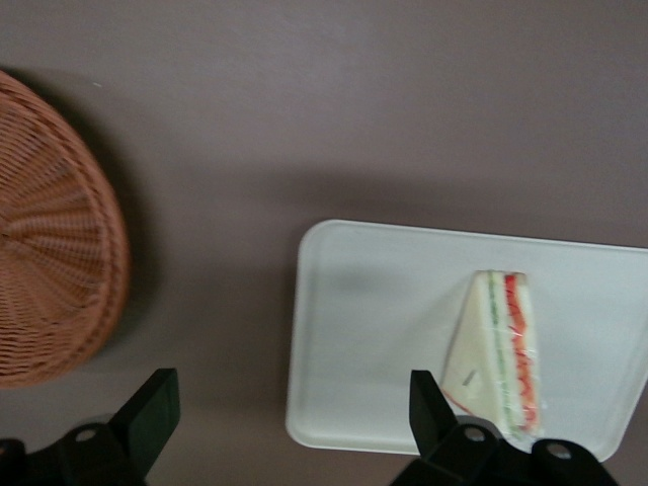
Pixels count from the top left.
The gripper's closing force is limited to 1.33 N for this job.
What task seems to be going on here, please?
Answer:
Picking up or placing a sandwich.
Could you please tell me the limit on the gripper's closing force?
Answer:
1.33 N
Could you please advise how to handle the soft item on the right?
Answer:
Grip gently, without squashing it.
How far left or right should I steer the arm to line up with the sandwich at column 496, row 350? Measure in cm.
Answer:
Right: 16 cm.
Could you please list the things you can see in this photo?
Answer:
A wicker basket, a white tray and a wrapped sandwich are in view, along with black gripper fingers.
